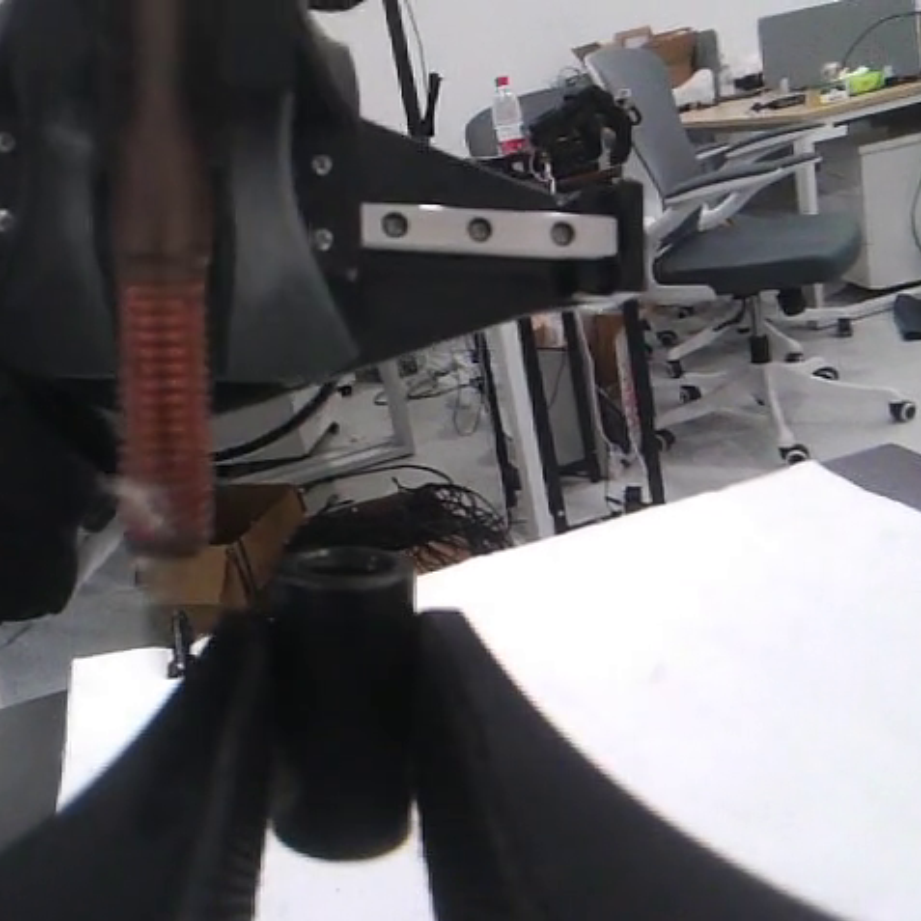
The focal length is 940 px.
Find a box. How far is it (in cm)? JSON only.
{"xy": [221, 580], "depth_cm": 193.5}
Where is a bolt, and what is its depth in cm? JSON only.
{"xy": [392, 223], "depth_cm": 16.0}
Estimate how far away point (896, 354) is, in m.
2.751
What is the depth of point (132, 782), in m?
0.078
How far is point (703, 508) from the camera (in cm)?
71.8
